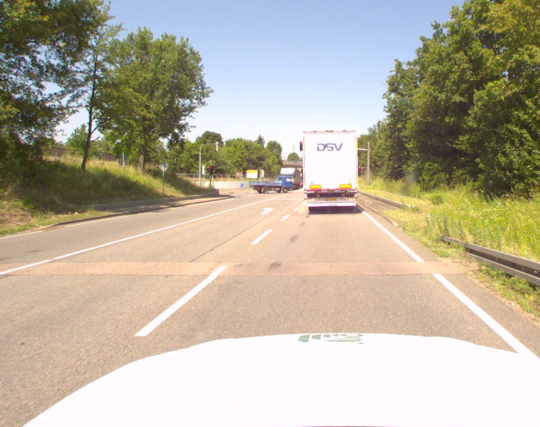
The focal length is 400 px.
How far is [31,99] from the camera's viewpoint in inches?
793

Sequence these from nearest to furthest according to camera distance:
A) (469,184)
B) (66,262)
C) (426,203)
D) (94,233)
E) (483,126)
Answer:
(66,262) → (94,233) → (483,126) → (469,184) → (426,203)

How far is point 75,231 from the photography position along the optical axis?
1439 cm

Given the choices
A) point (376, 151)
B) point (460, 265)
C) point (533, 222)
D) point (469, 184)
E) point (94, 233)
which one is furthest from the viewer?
point (376, 151)

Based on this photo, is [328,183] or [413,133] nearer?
[328,183]

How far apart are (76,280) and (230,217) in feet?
38.1

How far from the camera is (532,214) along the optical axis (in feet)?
33.3

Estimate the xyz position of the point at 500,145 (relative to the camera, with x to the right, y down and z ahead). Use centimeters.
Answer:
(979, -283, 1574)

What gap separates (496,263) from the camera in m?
6.16

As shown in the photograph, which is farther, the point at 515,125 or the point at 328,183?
the point at 328,183

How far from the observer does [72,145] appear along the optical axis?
77.9 metres

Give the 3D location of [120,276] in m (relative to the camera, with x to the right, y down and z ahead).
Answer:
(-2.33, 0.98, 7.03)

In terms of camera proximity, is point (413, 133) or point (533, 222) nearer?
point (533, 222)

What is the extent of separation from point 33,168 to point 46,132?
231 centimetres

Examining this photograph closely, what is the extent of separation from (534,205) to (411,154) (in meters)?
21.6

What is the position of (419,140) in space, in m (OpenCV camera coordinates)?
(10.96, -5.25, 27.94)

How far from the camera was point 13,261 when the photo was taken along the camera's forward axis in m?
8.72

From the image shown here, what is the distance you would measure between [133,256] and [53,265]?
1385mm

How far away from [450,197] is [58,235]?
16.6 metres

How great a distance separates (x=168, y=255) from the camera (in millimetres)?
8965

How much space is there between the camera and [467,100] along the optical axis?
22.1 meters

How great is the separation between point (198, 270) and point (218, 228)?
22.4 ft

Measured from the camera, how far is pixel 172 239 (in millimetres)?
11535
